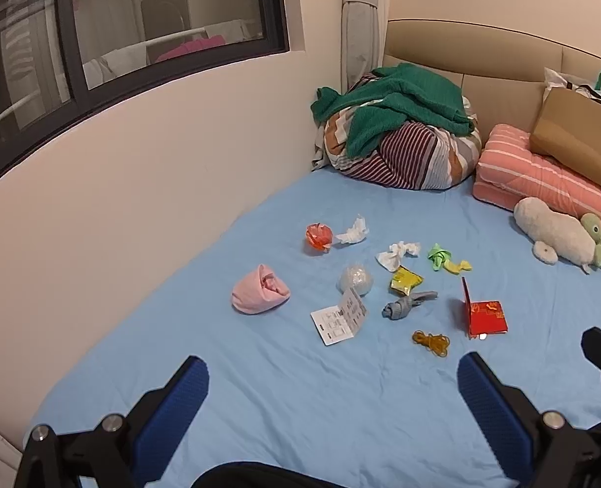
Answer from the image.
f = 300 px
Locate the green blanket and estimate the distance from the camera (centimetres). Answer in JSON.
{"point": [417, 88], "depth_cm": 90.7}
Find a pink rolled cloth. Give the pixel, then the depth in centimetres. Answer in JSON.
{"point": [260, 290], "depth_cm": 61.5}
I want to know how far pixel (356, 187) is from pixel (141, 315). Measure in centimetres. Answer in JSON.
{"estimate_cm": 79.3}
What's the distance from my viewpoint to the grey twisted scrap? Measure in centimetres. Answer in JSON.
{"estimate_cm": 56.8}
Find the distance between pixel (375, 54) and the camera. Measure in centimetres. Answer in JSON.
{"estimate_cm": 109.3}
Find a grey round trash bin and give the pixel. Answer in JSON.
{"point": null}
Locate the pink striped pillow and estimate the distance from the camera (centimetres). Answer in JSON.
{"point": [553, 179], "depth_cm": 65.2}
